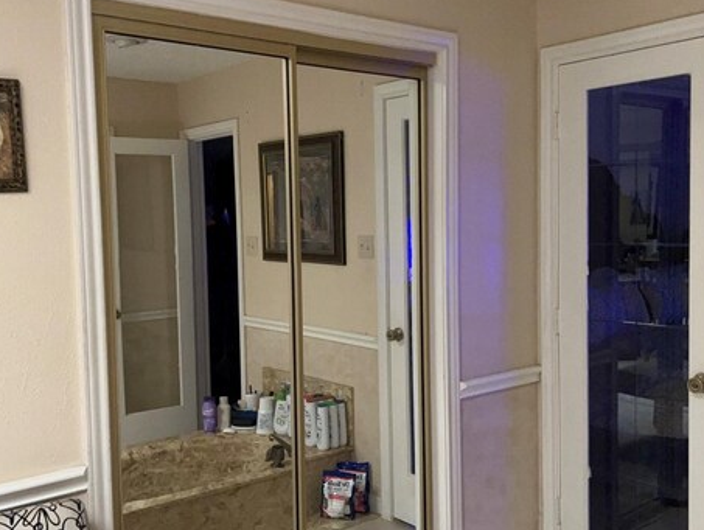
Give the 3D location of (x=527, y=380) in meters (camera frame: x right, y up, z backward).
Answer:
(0.66, -0.44, -2.97)

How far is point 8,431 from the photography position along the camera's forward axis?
176cm

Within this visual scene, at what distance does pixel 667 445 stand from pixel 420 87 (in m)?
1.49

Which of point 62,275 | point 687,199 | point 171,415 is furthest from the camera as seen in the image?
point 687,199

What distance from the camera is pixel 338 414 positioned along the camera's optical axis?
254cm

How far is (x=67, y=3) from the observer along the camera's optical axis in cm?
180

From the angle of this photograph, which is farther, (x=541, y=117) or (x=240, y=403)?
(x=541, y=117)

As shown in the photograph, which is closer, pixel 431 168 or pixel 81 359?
pixel 81 359

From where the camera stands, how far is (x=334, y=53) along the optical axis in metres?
2.41

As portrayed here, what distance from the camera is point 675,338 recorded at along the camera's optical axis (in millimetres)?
2660

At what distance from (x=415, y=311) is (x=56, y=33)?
1.48m

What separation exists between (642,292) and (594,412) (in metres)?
0.49

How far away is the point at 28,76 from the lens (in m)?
1.76

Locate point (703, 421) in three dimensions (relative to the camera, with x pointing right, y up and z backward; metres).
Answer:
(1.15, -0.51, -2.59)

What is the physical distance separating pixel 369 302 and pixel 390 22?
0.91m

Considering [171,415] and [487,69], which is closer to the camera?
[171,415]

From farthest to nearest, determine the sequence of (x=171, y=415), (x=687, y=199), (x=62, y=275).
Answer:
(x=687, y=199) > (x=171, y=415) > (x=62, y=275)

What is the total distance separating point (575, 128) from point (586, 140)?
6cm

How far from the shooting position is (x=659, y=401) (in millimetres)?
2726

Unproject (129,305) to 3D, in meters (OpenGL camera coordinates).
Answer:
(-0.59, -0.11, -2.03)

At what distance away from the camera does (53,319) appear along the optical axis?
1.82 m

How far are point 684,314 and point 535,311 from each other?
55cm

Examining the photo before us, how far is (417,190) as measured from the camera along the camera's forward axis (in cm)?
269
